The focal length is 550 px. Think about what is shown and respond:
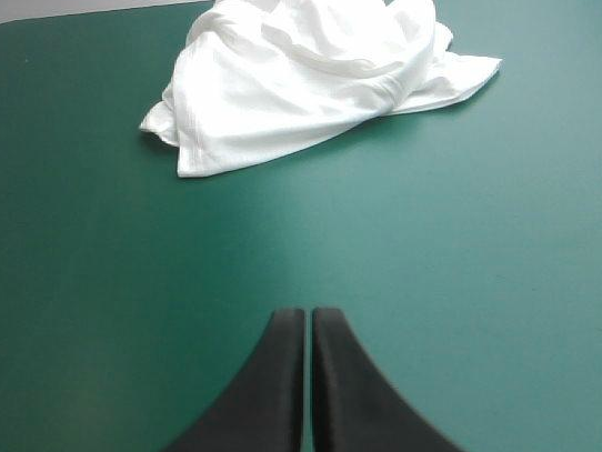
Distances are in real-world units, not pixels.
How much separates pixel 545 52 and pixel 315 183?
0.26 metres

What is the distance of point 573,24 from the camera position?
0.52 m

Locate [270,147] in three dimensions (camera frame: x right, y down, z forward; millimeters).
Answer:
(-23, -60, 417)

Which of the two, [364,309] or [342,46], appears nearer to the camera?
[364,309]

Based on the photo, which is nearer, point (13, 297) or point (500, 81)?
point (13, 297)

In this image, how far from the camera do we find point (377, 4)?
51.3cm

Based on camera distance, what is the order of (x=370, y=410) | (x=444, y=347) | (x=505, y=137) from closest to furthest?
1. (x=370, y=410)
2. (x=444, y=347)
3. (x=505, y=137)

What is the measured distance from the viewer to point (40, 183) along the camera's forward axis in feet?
1.34

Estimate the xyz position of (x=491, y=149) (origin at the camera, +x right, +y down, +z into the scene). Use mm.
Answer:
(138, -56, 396)

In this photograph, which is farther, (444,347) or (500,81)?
(500,81)

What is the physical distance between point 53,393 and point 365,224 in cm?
19.9

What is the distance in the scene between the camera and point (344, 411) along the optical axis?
0.258 ft

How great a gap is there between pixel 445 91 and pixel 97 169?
11.13 inches

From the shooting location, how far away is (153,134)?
0.45 metres

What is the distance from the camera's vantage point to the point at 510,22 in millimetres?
529

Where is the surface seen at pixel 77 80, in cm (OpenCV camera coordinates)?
(-21.0, -13.7, 51.6)

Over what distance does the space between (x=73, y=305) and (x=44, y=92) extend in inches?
10.42

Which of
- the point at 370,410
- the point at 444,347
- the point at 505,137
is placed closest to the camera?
the point at 370,410

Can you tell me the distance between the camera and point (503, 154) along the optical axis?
39.1 centimetres

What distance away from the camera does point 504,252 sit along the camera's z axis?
1.073 feet

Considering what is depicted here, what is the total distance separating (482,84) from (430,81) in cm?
4.3

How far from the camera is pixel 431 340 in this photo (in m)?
0.29

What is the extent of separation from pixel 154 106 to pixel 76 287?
19.7 centimetres
